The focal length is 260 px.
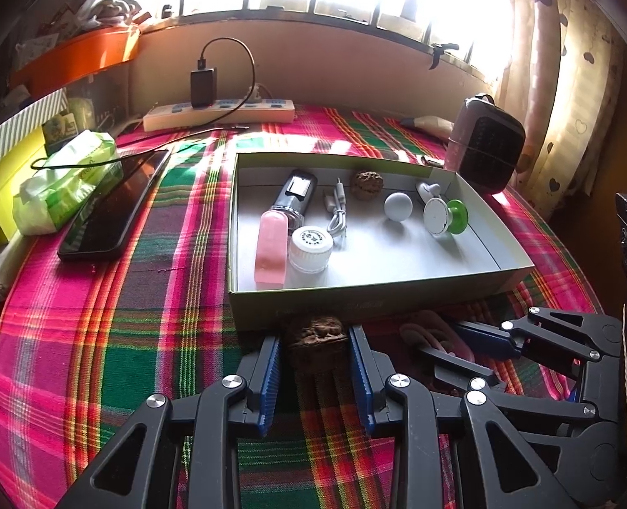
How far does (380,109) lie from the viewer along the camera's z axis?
52.4 centimetres

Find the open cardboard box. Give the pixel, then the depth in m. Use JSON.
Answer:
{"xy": [381, 304], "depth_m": 0.135}

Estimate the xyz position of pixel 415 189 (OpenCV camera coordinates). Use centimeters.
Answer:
(11.1, -7.2, 26.1)

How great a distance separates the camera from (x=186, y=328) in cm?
12.8

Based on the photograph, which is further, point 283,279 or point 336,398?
point 283,279

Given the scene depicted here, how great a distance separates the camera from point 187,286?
14.7 centimetres

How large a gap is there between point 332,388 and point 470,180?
327mm

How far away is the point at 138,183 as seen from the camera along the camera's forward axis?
0.202m

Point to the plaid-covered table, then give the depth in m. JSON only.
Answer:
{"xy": [106, 358], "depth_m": 0.103}

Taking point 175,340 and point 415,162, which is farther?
point 415,162

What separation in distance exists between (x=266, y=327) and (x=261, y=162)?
0.474ft

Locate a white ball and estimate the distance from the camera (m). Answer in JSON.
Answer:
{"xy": [397, 206], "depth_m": 0.209}

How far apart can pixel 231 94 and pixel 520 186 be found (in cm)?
66.0

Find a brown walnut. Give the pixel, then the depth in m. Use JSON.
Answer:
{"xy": [317, 343], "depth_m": 0.104}

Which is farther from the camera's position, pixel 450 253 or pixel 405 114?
pixel 405 114

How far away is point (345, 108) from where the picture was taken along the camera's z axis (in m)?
0.496

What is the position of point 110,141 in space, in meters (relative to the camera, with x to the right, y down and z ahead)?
(-0.235, -0.135, 0.207)

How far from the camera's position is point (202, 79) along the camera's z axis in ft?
1.002

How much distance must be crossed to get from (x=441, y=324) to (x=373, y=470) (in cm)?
9.1

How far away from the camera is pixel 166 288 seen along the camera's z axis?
0.143 meters

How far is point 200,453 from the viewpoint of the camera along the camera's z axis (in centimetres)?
4.4

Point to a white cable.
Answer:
(336, 216)
